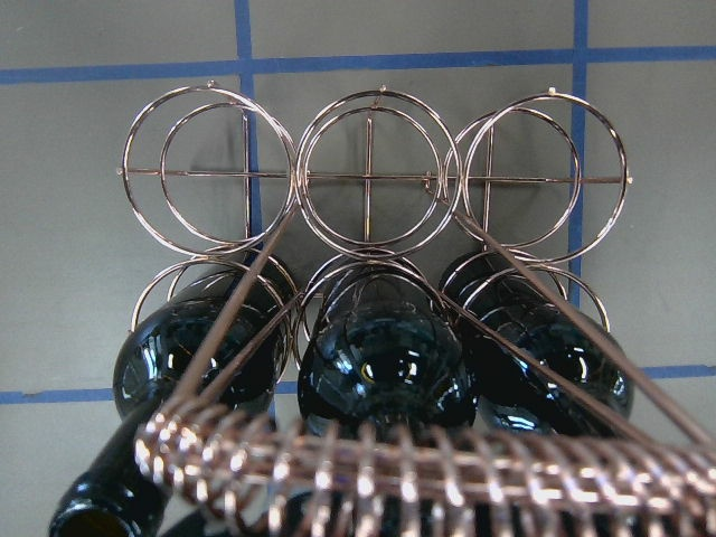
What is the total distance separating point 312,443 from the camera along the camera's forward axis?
0.07 meters

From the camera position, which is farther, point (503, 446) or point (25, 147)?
point (25, 147)

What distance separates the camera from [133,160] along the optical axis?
1.223ft

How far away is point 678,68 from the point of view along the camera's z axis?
0.37m

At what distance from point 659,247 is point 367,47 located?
26.3 cm

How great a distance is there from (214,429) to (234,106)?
331 millimetres

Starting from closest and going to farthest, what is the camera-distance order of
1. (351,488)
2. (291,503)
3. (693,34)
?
(351,488), (291,503), (693,34)

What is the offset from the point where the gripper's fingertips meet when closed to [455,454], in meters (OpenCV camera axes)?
(0.003, -0.032, -0.084)

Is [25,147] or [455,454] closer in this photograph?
[455,454]

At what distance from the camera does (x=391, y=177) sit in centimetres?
37.3

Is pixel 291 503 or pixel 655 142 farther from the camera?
pixel 655 142

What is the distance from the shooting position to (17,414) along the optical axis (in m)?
0.40

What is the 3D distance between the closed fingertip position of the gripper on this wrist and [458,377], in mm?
43

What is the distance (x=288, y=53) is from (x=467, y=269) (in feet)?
0.64

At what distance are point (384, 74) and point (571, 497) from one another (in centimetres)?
34.1

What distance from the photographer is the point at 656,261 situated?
39.2 centimetres

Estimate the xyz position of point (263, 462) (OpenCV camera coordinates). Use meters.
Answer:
(-0.013, 0.026, 0.068)

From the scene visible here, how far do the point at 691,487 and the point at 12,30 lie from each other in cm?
45.1

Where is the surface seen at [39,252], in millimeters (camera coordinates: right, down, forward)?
(-241, -10, 382)

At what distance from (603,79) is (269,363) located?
0.31m

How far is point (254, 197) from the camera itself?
378mm

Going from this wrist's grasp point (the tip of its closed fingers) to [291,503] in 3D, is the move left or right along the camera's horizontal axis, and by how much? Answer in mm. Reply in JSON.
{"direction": "left", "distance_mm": 24}

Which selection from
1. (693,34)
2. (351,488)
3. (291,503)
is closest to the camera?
(351,488)

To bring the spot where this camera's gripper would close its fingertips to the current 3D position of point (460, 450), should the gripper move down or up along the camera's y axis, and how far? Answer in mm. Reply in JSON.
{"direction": "up", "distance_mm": 30}

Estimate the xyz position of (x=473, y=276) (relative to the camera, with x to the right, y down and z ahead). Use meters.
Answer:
(0.070, 0.007, 0.332)

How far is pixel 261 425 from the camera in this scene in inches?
2.91

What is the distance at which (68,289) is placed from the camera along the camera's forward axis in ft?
1.27
